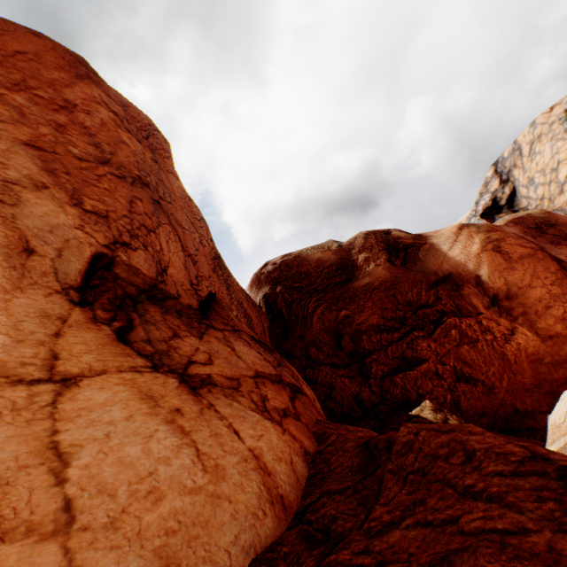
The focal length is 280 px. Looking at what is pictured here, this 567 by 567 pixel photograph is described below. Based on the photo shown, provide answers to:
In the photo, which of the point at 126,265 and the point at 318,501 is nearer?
the point at 318,501

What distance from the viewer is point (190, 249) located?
9633 millimetres

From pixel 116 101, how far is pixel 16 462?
11086 millimetres

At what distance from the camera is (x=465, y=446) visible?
260 cm

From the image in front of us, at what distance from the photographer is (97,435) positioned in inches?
122

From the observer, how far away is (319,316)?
1546cm

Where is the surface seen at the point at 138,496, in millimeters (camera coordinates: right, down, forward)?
(-1455, 2140, 2848)

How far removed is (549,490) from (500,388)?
12.9m

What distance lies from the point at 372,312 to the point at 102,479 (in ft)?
43.6

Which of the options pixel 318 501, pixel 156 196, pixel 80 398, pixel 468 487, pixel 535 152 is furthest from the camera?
pixel 535 152

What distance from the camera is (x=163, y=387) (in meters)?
4.09

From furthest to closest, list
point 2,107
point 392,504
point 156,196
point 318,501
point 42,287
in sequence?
1. point 156,196
2. point 2,107
3. point 42,287
4. point 318,501
5. point 392,504

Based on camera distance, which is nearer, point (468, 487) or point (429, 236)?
point (468, 487)

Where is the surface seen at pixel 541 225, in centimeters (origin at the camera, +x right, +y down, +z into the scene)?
(1400, -315, 1537)

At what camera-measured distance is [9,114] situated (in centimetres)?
600

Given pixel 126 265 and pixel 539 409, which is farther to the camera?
pixel 539 409

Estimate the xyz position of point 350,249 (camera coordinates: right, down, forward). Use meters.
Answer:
(4.11, -2.10, 17.44)

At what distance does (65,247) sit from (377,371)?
12.9 m

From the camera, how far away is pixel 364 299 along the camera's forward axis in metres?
15.0

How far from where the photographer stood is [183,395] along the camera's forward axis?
13.6 ft

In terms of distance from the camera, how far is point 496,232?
14.0 m

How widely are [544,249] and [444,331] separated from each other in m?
6.08

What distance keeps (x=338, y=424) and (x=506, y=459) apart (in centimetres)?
387
